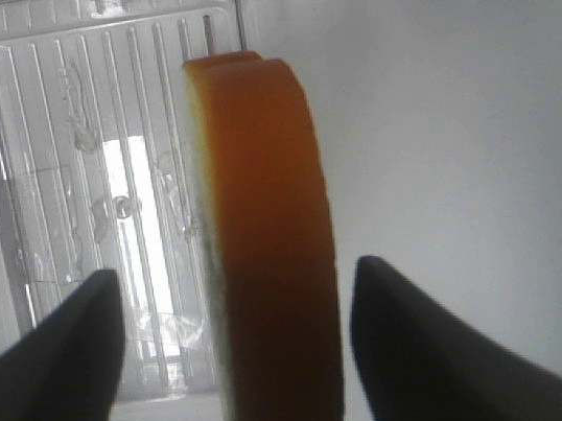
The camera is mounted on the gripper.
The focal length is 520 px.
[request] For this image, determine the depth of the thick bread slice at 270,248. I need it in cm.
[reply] 8.7
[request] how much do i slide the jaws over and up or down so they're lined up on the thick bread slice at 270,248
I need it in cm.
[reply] right: 0.6 and up: 2.8
